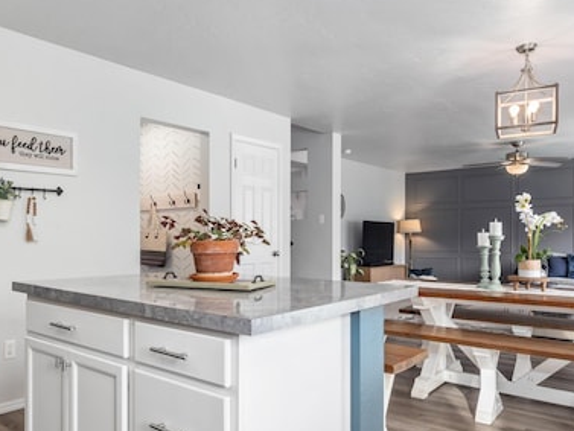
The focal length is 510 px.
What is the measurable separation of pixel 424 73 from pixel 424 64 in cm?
23

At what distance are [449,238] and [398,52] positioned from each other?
6434 millimetres

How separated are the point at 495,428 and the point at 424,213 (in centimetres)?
721

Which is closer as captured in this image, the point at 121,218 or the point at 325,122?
the point at 121,218

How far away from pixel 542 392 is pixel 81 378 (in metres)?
2.99

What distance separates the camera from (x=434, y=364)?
11.7 ft

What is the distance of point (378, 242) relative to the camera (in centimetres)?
883

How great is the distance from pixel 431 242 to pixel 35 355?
8695 millimetres

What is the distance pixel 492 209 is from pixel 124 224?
7.30 meters

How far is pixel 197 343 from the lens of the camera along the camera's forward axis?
131 cm

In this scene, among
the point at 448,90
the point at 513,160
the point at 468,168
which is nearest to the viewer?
the point at 448,90

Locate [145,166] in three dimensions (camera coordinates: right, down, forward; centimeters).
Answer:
(-148, -50, 524)

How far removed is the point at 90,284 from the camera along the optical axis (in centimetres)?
196

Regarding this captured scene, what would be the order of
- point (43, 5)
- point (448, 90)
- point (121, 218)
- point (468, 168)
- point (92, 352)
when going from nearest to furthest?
1. point (92, 352)
2. point (43, 5)
3. point (121, 218)
4. point (448, 90)
5. point (468, 168)

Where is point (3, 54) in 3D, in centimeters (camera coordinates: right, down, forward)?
(-171, -97, 299)

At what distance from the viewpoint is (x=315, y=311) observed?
1.41m

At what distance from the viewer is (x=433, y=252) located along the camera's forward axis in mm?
9742

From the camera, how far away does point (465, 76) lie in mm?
4332

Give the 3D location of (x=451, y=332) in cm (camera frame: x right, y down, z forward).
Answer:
(101, 74, 330)

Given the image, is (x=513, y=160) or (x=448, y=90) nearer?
(x=448, y=90)

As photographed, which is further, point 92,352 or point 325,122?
point 325,122

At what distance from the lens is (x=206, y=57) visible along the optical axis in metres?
3.65

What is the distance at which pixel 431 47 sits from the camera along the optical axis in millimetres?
3675
